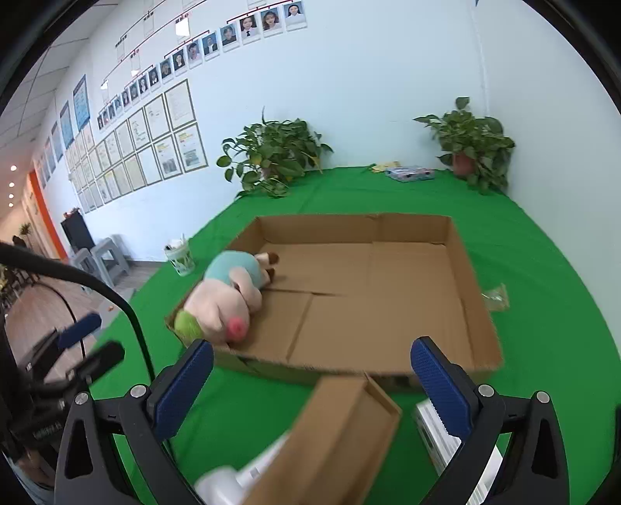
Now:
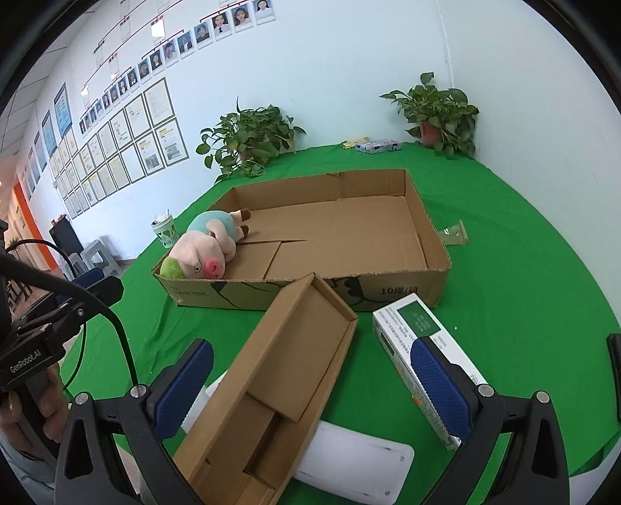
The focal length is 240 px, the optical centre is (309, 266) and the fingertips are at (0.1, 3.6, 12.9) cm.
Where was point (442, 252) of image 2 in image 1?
[492, 338]
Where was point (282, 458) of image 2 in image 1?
out of view
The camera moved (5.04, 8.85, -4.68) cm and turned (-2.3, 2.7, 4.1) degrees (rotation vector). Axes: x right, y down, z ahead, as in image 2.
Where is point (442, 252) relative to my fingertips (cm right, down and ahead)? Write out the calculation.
In image 1: (492, 338)
Lens distortion: too large to triangulate
Depth by eye ~ 28.0 cm
Right of the camera ~ 17.4 cm
Down from the camera ~ -1.8 cm
From the fingertips = (right, down, depth) - fingertips = (17.4, -1.8, 28.0) - (0.1, 3.6, 12.9) = (17.3, -5.4, 15.1) cm
Would closing now pinch that exact spot? no
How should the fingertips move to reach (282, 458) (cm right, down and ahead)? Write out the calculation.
In image 1: out of view, so can't triangulate
Depth by eye ~ 15.7 cm
Right of the camera ~ -2.4 cm
Down from the camera ~ 16.6 cm
From the fingertips = (right, down, depth) - fingertips = (-2.4, 16.6, 15.7) - (0.1, 3.6, 12.9) = (-2.5, 13.0, 2.8) cm
Would closing now pinch that exact spot? no
